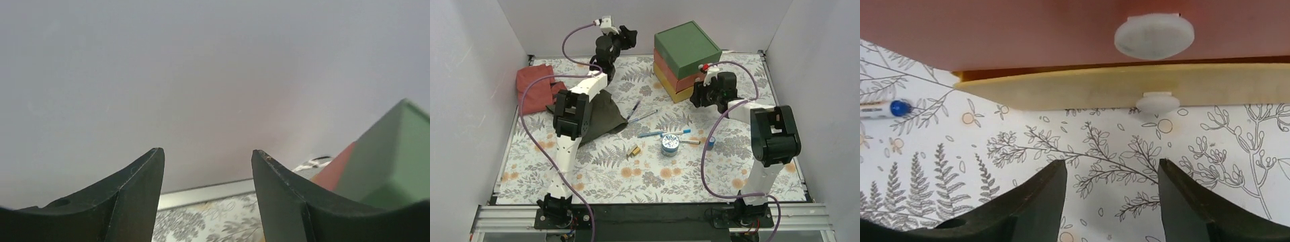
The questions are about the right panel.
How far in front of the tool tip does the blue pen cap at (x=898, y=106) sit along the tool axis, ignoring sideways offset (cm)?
The gripper's remaining advance to be level with the blue pen cap at (x=898, y=106) is 6.7 cm.
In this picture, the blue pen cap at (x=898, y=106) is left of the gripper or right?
Aligning the TCP with the blue pen cap at (x=898, y=106) requires a shift to the left.
